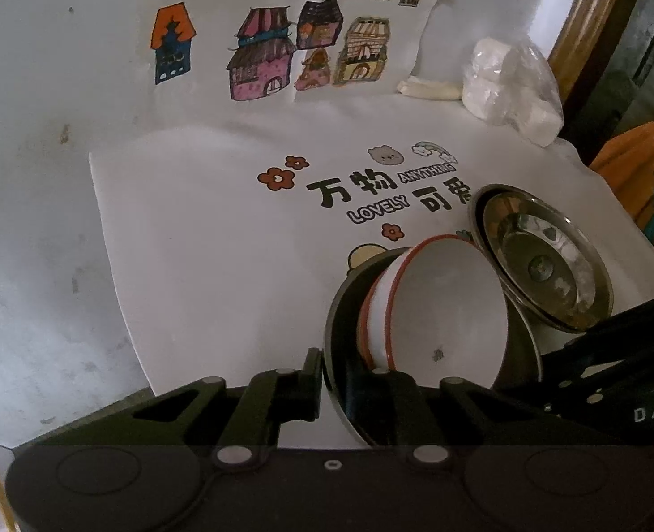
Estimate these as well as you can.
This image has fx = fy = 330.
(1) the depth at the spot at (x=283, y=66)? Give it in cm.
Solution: ~32.8 cm
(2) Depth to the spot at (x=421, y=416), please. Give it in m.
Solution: ~0.075 m
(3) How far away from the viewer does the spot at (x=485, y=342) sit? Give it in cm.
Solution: ~16.5 cm
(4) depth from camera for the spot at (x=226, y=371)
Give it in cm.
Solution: ~17.3 cm
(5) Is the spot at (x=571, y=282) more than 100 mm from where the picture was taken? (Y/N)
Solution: Y
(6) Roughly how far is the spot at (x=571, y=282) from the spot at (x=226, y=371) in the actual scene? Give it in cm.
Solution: ~31.3 cm
